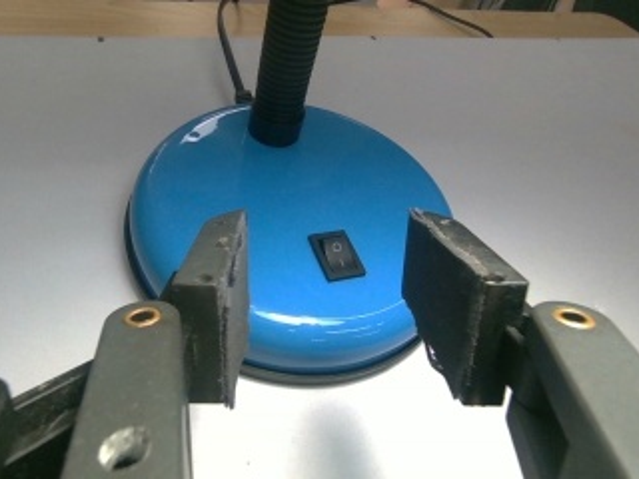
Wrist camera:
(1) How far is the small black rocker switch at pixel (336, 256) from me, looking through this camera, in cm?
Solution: ~16.0 cm
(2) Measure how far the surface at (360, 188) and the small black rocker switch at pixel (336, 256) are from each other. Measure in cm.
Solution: ~4.2 cm
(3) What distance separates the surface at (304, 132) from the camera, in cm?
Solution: ~20.5 cm
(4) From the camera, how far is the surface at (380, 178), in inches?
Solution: ~7.7 in
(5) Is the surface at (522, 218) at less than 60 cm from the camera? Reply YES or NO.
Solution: YES
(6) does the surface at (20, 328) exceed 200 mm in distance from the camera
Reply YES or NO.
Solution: NO
